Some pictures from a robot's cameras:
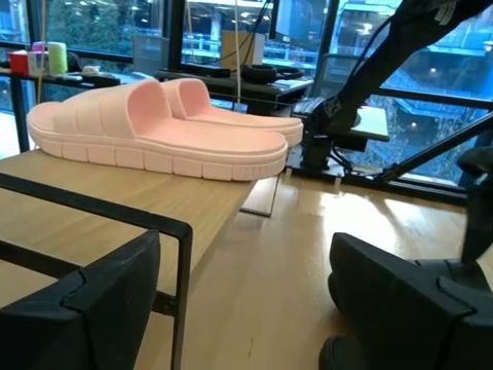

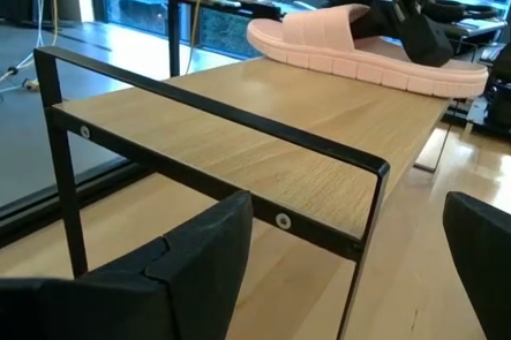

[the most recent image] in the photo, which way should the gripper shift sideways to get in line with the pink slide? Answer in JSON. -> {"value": "right"}
